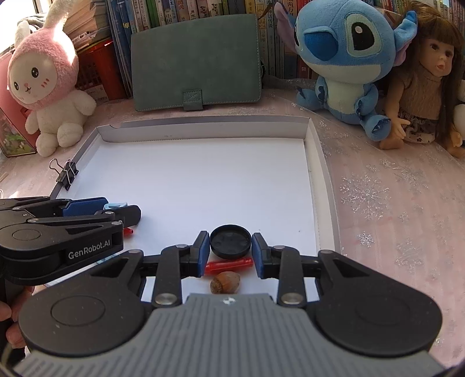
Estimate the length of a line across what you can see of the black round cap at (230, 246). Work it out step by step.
Actual span ≈ 2.9 cm
Opposite edges: (230, 224), (230, 259)
Span in pixels = 259 − 224 = 35 px
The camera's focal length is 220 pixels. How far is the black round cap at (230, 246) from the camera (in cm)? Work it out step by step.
Depth = focal length × actual span / span in pixels = 220 × 2.9 / 35 = 18.2 cm
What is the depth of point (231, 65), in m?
0.29
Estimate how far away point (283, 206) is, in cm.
20.1
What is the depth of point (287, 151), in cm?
24.3
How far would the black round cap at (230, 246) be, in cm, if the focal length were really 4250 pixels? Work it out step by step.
Depth = focal length × actual span / span in pixels = 4250 × 2.9 / 35 = 352.1 cm
